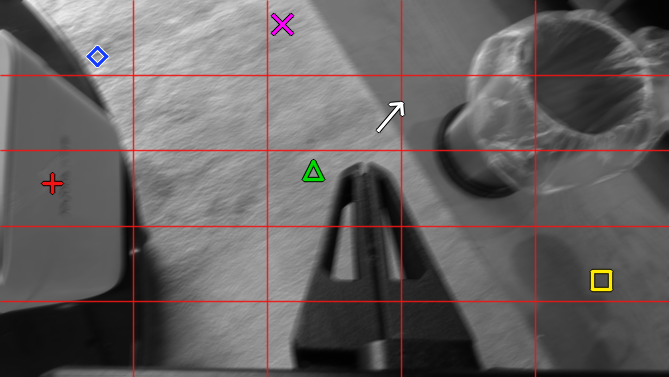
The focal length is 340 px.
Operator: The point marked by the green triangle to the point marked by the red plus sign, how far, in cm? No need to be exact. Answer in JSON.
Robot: {"result_cm": 57}
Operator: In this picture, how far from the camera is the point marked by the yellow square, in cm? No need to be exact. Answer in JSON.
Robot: {"result_cm": 72}
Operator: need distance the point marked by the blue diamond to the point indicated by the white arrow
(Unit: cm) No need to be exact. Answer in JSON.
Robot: {"result_cm": 72}
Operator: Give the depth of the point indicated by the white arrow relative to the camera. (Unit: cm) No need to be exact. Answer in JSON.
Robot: {"result_cm": 81}
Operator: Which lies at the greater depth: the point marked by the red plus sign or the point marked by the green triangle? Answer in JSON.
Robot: {"result": "point marked by the green triangle"}
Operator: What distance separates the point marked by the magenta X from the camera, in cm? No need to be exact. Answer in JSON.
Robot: {"result_cm": 84}
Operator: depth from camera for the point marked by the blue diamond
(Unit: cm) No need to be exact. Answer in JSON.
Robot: {"result_cm": 79}
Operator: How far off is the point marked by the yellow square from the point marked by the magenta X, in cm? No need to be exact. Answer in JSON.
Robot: {"result_cm": 93}
